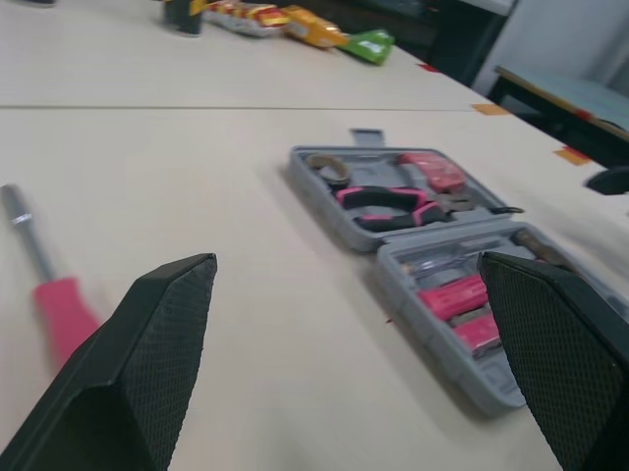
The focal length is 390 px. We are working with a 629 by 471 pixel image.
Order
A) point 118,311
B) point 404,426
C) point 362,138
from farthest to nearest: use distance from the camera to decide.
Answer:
point 362,138 > point 404,426 > point 118,311

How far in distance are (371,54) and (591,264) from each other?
0.506 m

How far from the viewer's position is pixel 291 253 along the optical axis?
253mm

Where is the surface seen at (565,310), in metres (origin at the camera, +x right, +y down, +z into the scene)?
(0.044, 0.014, 0.068)

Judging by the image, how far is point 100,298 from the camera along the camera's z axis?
18.6 centimetres

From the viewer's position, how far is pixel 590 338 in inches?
2.43

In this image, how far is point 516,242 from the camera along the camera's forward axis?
34.1cm

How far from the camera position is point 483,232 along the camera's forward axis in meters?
0.319

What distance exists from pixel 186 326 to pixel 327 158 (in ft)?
0.890

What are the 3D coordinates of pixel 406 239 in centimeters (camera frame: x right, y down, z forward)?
(6.4, 0.4, 27.6)

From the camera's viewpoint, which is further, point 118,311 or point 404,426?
point 404,426

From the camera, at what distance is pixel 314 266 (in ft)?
0.821

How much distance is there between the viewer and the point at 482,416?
198mm

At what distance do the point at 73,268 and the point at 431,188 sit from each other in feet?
0.980

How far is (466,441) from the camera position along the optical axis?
0.185 metres

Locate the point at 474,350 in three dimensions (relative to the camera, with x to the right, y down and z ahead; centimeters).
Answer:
(8.6, 6.4, 21.2)

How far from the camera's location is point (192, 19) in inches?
20.04

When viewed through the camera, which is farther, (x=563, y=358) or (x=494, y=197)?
(x=494, y=197)

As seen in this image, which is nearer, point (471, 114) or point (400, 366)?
point (400, 366)

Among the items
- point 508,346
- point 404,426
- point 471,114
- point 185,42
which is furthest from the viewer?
point 471,114

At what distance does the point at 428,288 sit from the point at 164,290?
0.204m

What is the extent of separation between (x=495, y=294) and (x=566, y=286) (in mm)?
23
